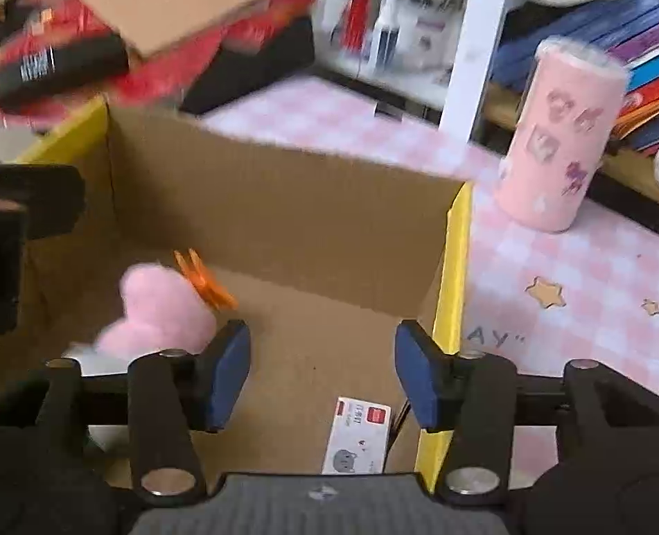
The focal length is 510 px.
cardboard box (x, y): (283, 199)
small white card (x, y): (357, 435)
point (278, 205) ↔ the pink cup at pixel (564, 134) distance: 247 millimetres
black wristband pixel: not in view
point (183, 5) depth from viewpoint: 585 millimetres
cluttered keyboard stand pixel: not in the image
